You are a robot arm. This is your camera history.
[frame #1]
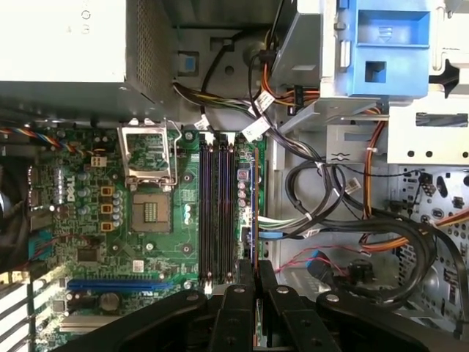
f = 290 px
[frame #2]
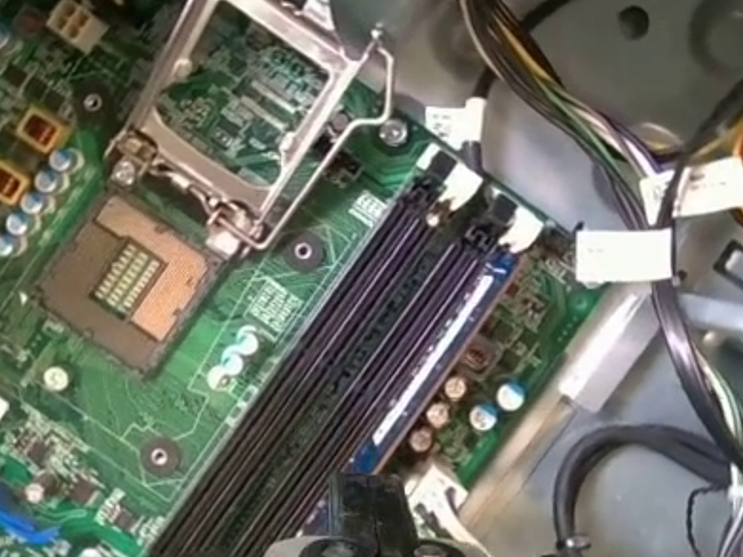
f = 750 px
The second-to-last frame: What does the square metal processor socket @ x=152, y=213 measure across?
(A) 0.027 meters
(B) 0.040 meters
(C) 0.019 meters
(B)
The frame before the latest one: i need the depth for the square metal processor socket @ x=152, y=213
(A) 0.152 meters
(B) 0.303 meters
(B)
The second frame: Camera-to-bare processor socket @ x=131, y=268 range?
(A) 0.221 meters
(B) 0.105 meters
(A)
